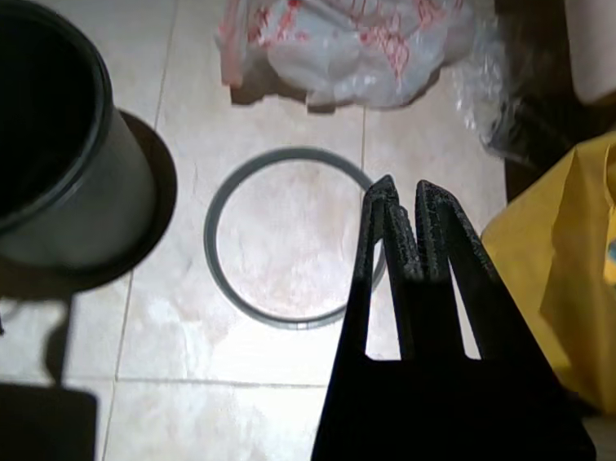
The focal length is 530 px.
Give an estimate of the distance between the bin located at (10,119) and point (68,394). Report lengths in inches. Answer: 14.0 in
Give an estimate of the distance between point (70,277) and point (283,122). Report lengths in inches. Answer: 15.0 in
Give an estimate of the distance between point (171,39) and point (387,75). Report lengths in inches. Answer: 14.4 in
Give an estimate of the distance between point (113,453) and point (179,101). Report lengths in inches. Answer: 20.1 in
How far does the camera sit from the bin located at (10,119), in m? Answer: 0.671 m
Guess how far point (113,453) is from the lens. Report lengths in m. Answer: 0.700 m
